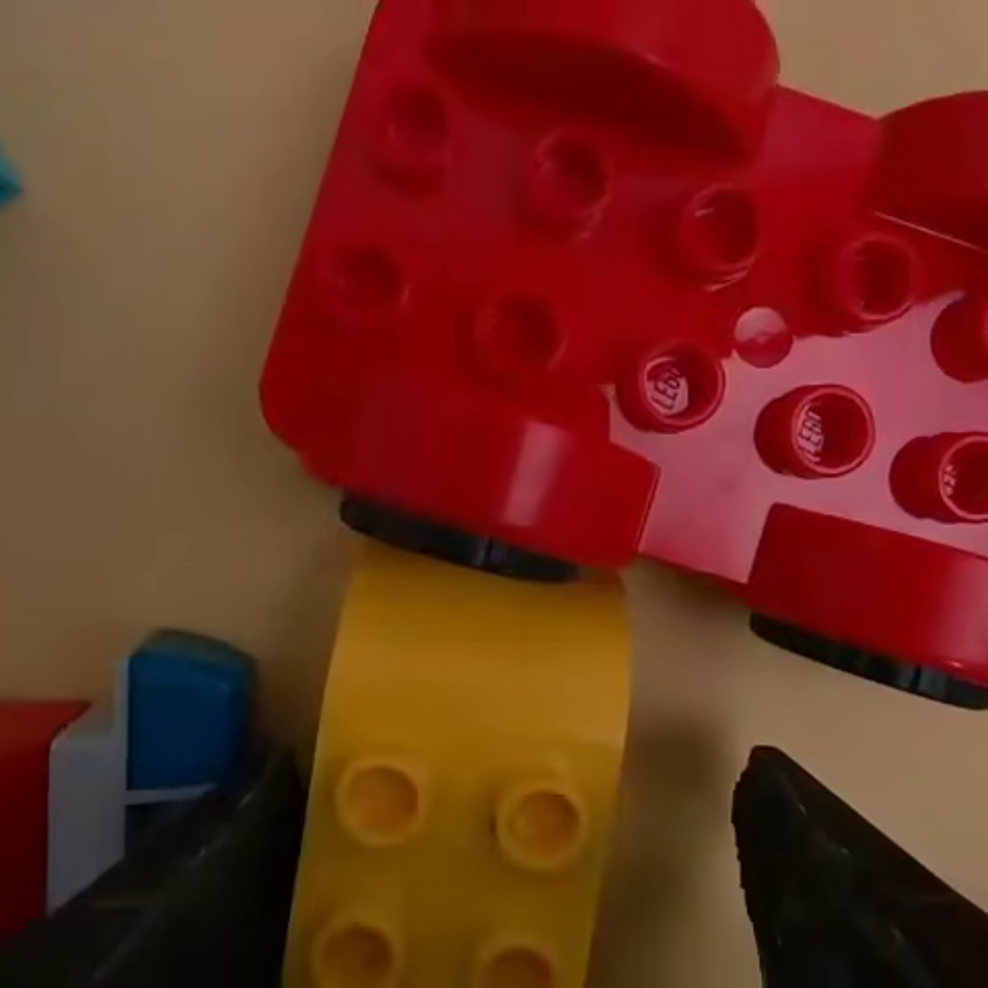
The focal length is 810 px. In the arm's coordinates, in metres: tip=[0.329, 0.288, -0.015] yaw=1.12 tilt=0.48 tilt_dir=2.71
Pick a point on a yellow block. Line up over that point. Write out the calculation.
Yellow block: pixel (451, 793)
Spot straight below the gripper: (513, 793)
Gap right in the picture ≈ -0.006 m
Gap up in the picture ≈ 0.006 m
Picture right, in the arm's axes = (cos(yaw), sin(yaw)) = (cos(1.12), sin(1.12)) = (0.436, 0.900)
Picture up, in the arm's axes = (-sin(yaw), cos(yaw)) = (-0.900, 0.436)
Move = gap right · picture right + gap up · picture up = -0.006 · (0.436, 0.900) + 0.006 · (-0.900, 0.436) = (-0.008, -0.003) m
Goal = tip + move = (0.329, 0.288) + (-0.008, -0.003) = (0.321, 0.285) m
Distance to move = √((-0.008)² + (-0.003)²) = 0.009 m
Already lined up (within 0.02 m)? 0.009 < 0.02, so yes
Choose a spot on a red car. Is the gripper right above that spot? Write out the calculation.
Red car: pixel (760, 338)
Spot straight below the gripper: (513, 793)
Gap right in the picture ≈ 0.026 m
Gap up in the picture ≈ 0.052 m
Picture right, in the arm's axes = (cos(yaw), sin(yaw)) = (cos(1.12), sin(1.12)) = (0.436, 0.900)
Picture up, in the arm's axes = (-sin(yaw), cos(yaw)) = (-0.900, 0.436)
Move = gap right · picture right + gap up · picture up = 0.026 · (0.436, 0.900) + 0.052 · (-0.900, 0.436) = (-0.035, 0.046) m
Goal = tip + move = (0.329, 0.288) + (-0.035, 0.046) = (0.294, 0.334) m
Distance to move = √((-0.035)² + 0.046²) = 0.058 m
Lined up (within 0.02 m)? 0.058 ≥ 0.02, so no
